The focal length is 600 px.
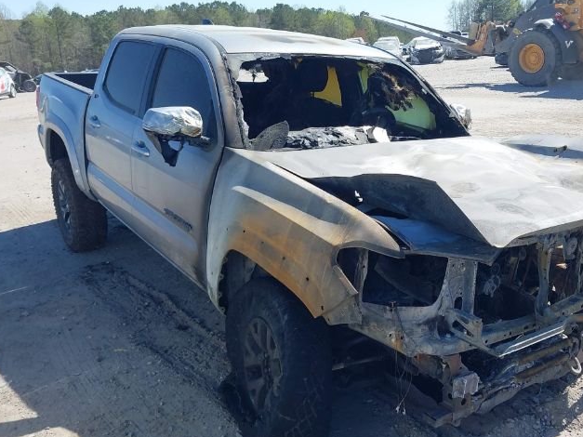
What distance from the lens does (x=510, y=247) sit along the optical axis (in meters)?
2.80

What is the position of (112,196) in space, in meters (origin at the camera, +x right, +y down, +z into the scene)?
(-1.38, -0.17, 4.69)

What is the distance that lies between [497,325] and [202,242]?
66.0 inches

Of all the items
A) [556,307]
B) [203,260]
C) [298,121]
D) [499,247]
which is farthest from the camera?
[298,121]

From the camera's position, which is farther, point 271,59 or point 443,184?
point 271,59

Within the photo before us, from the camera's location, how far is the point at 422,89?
14.6 feet

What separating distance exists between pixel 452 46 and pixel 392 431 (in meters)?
23.7

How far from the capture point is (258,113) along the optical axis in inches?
166

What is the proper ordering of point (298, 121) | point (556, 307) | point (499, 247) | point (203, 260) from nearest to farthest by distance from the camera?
point (499, 247), point (556, 307), point (203, 260), point (298, 121)

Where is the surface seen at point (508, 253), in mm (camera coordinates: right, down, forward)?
(1065, 171, 2878)

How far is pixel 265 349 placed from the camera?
2912 mm

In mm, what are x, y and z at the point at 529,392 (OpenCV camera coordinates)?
(1368, 1002, 3369)

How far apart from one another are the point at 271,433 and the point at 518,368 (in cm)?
123

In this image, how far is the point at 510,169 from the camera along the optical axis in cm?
318

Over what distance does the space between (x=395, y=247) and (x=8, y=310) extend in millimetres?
3563

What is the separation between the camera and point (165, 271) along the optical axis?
210 inches

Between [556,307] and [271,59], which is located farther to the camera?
[271,59]

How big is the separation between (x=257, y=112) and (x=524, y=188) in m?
2.04

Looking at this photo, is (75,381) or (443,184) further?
(75,381)

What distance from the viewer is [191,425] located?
324 centimetres

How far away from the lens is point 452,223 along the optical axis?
102 inches

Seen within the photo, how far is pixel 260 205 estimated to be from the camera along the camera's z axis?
114 inches

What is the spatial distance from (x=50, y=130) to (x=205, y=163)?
10.5ft
